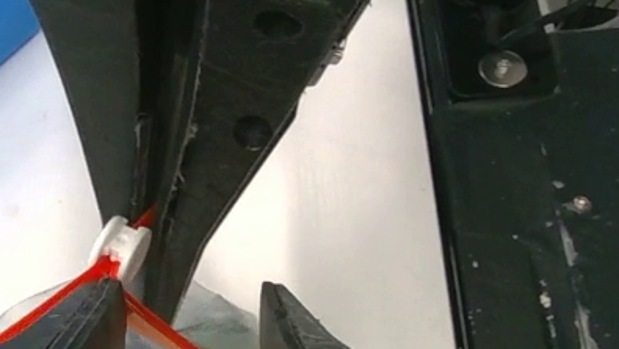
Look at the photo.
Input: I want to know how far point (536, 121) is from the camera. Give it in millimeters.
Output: The range from the camera to point (536, 121) is 464 mm.
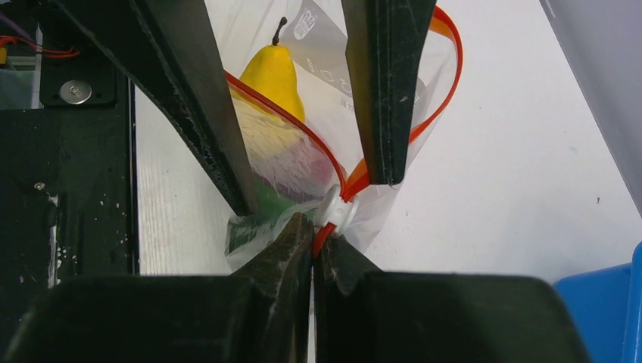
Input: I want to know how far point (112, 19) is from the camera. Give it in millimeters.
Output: The range from the camera to point (112, 19) is 63 mm.
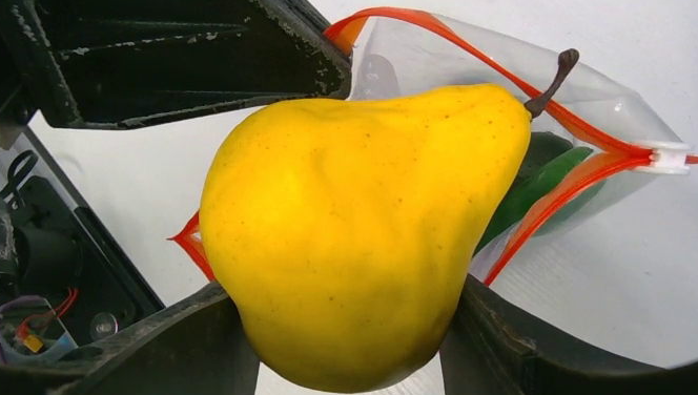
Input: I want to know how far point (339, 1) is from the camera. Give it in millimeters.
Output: The range from the camera to point (339, 1) is 425 mm.
